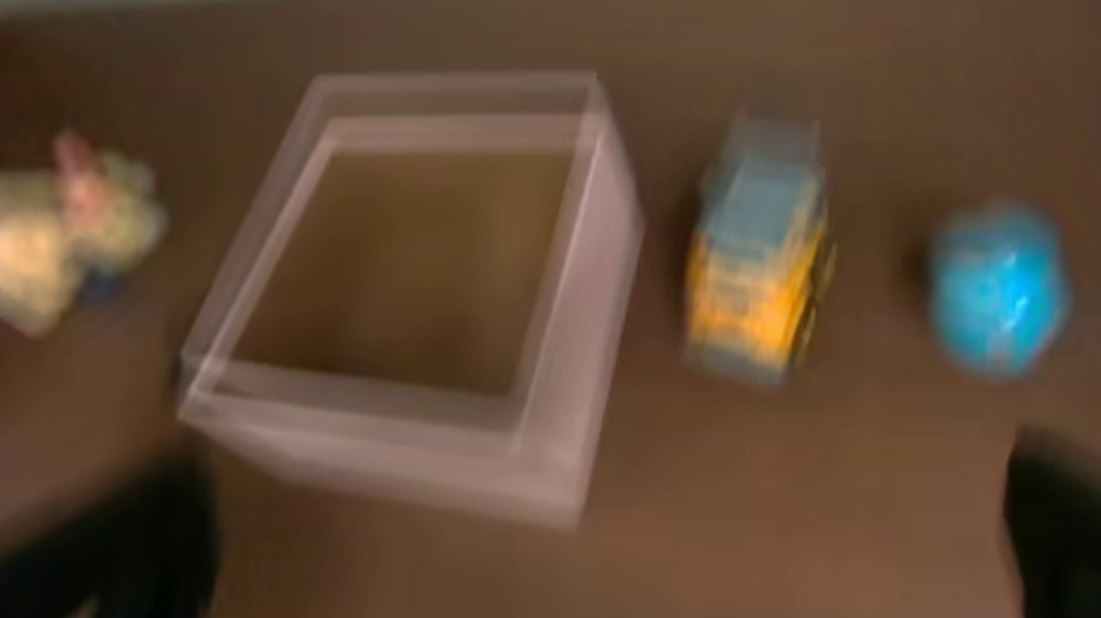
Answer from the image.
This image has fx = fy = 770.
Input: Does nudging the blue ball toward the right edge of the picture mean closing in on the yellow toy truck sideways?
Output: No.
Input: Suppose the yellow toy truck is pushed on its right side, camera view. Does it slide toward the blue ball?
Output: No.
